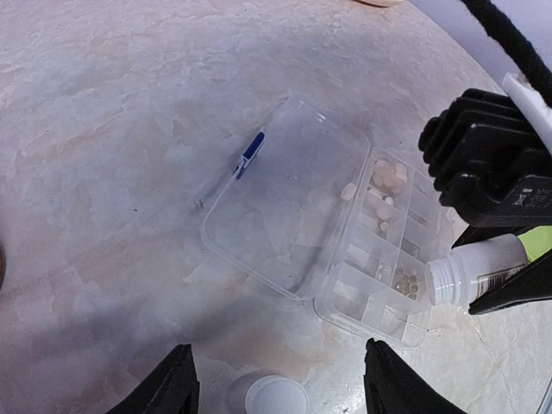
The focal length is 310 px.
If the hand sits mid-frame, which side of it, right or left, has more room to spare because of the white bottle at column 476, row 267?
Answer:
left
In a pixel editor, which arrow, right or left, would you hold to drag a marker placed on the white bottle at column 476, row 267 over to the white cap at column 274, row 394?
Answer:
left
